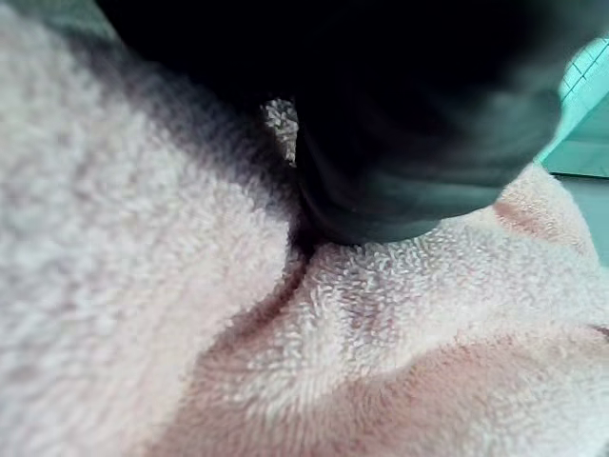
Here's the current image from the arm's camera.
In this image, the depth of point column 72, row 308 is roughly 2.5 inches.
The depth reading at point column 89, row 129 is 2.6 inches.
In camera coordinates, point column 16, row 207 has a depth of 2.3 inches.
